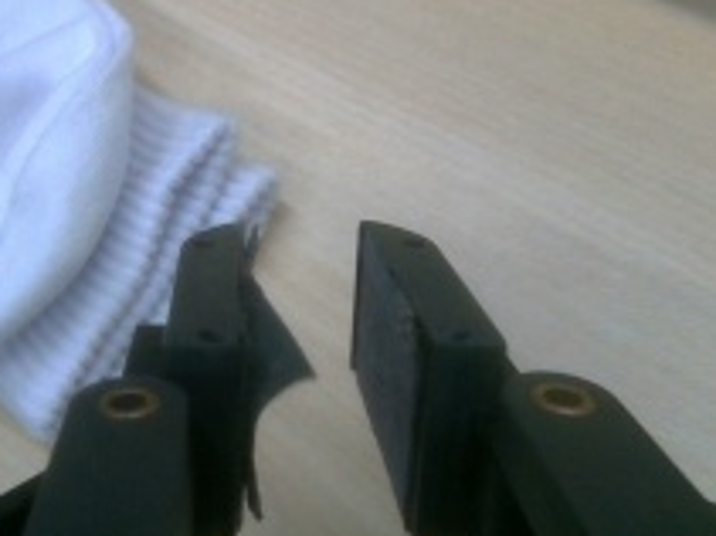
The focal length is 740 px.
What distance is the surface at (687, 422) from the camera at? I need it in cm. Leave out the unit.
14.0
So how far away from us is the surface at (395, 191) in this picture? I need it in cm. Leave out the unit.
15.5
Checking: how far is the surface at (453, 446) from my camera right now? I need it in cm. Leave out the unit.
6.8
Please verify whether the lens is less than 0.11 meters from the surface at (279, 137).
No
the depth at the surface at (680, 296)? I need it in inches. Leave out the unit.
5.7
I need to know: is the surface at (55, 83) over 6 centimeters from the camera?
Yes
